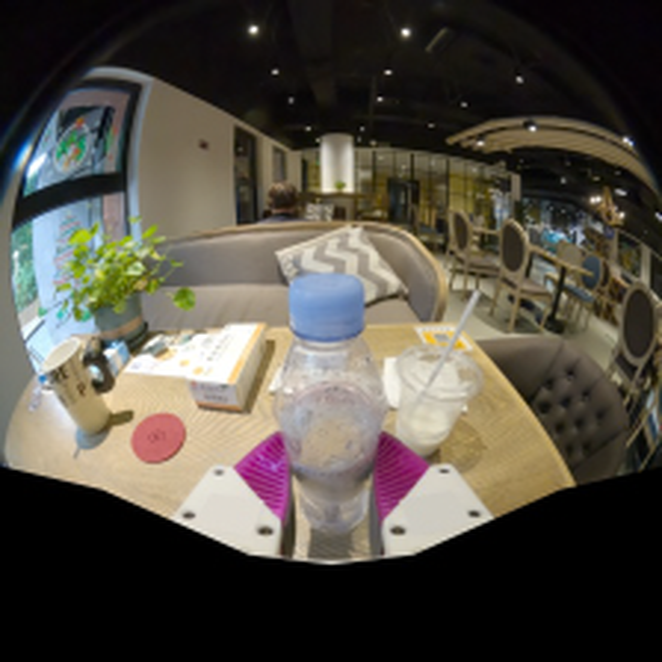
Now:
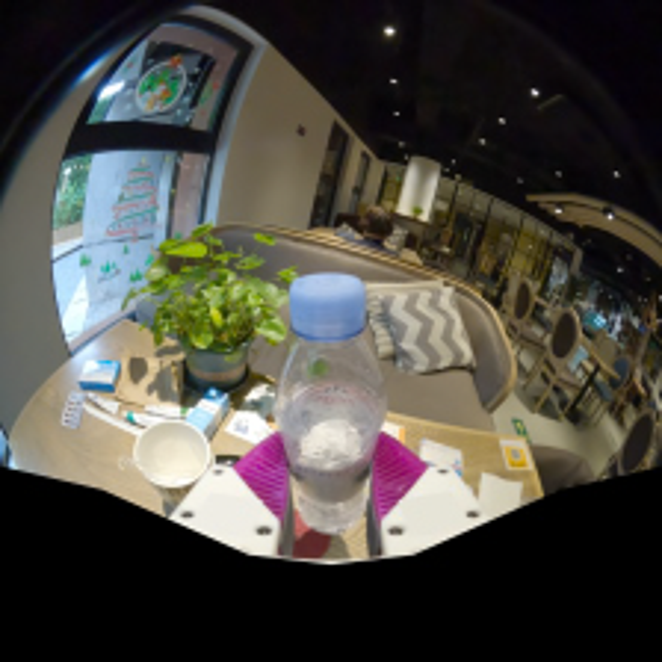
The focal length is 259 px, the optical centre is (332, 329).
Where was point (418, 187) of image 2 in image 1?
[335, 163]
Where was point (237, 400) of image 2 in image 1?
[138, 349]
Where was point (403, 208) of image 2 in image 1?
[326, 187]
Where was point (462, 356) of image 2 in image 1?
[387, 284]
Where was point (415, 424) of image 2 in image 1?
hidden
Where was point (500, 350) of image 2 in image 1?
[424, 265]
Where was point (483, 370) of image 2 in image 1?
[415, 292]
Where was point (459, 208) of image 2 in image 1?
[384, 172]
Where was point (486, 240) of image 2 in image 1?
[422, 196]
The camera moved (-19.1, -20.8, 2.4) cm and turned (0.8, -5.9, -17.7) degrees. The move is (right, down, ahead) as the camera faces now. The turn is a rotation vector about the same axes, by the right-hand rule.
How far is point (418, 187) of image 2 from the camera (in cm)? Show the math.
In image 1: (335, 163)
Lens distortion: too large to triangulate
Depth ~ 422.1 cm
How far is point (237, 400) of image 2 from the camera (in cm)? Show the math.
In image 1: (138, 349)
Lens distortion: too large to triangulate
Depth ~ 45.8 cm
